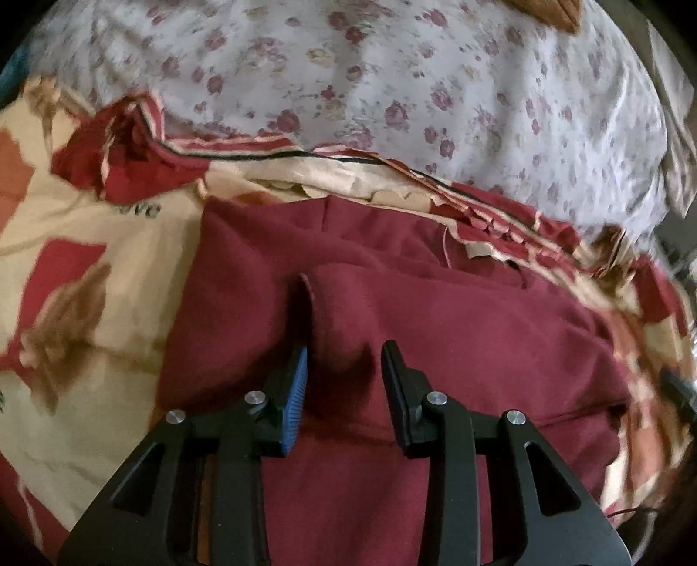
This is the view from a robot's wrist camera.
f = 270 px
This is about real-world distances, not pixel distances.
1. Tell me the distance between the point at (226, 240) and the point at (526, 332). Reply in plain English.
Just about 21.5 cm.
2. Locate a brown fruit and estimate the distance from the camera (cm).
I don't see a brown fruit.
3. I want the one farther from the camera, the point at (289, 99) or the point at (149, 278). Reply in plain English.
The farther one is the point at (289, 99).
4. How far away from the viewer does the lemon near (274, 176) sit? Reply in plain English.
I don't see a lemon.
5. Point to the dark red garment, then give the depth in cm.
(435, 330), 13.8 cm
